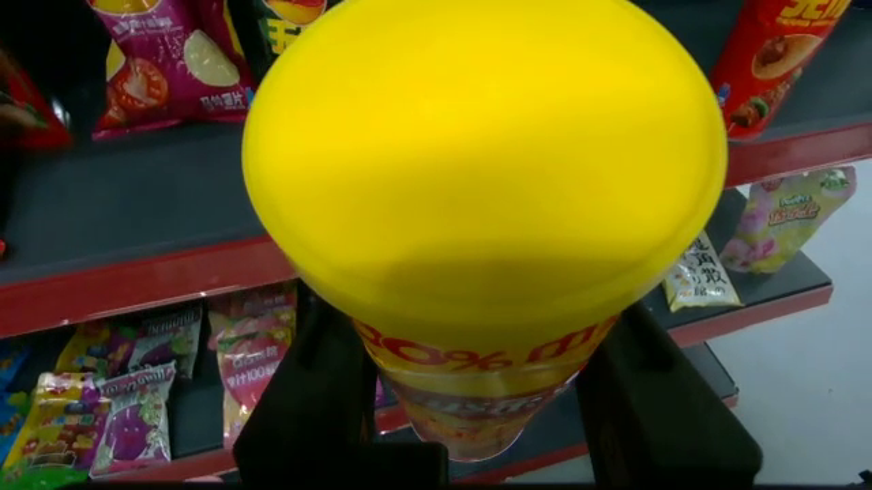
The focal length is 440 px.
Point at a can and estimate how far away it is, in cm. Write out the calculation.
Position in the image: (782, 29)
Edge pixels: (734, 31), (799, 75)
Size in pixels = sqrt((799 - 734)^2 + (75 - 31)^2) = 78 px
True size ≈ 6.6 cm
Distance = focal length * true size / size in pixels = 440 * 6.6 / 78 = 37.2 cm
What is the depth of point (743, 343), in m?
1.289
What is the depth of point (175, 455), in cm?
62.5
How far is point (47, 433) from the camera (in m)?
0.630
